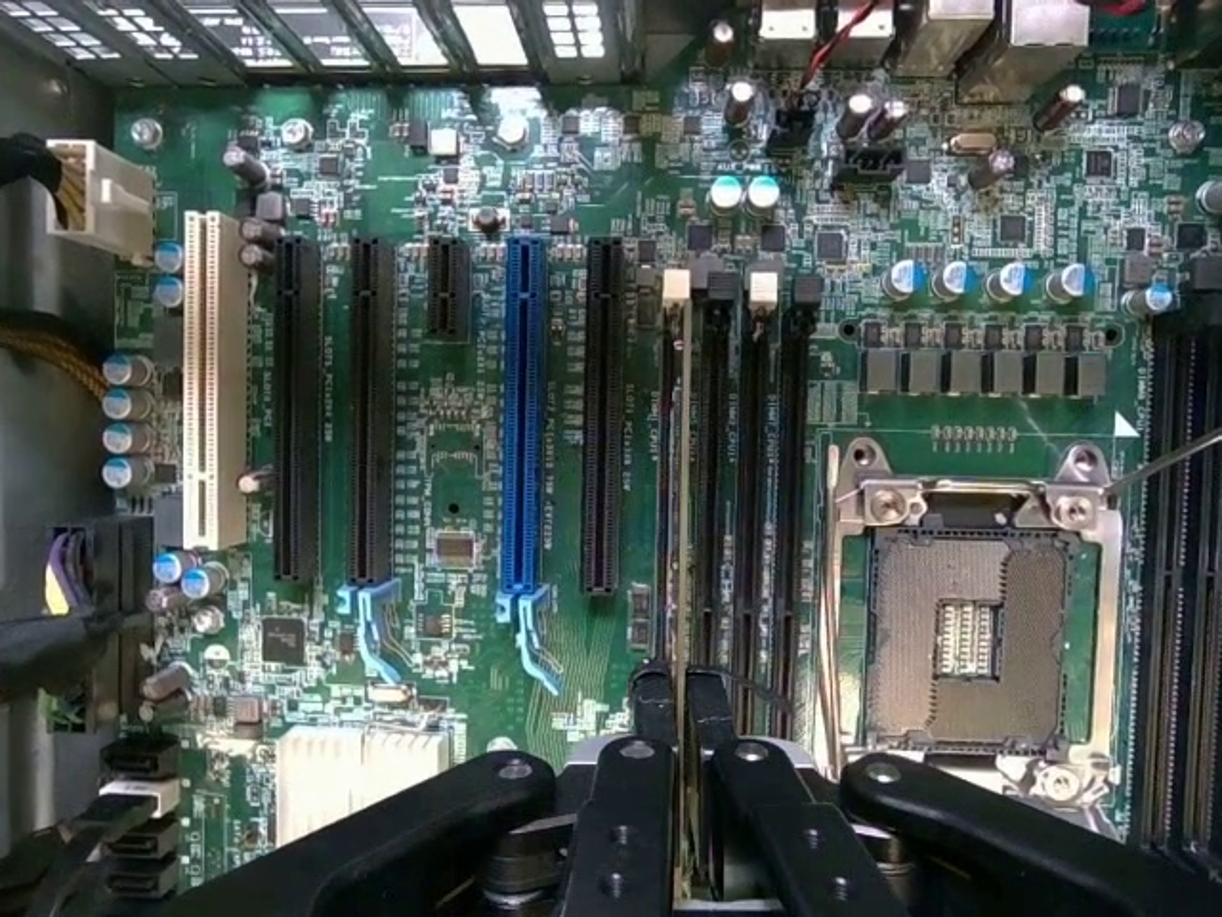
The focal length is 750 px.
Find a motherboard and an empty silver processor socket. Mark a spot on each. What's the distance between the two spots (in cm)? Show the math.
Motherboard: pixel (457, 478), depth ~ 20.1 cm
Empty silver processor socket: pixel (965, 639), depth ~ 19.3 cm
Gap in the image plane ~ 13.9 cm
Depth gap = 20.1 - 19.3 = 0.8 cm
Straight-line distance = sqrt(gap in the image plane**2 + depth gap**2) = sqrt(13.9**2 + 0.8**2) = 13.9 cm
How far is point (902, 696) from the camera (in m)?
0.194
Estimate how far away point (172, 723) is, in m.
0.207
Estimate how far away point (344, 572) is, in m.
0.203
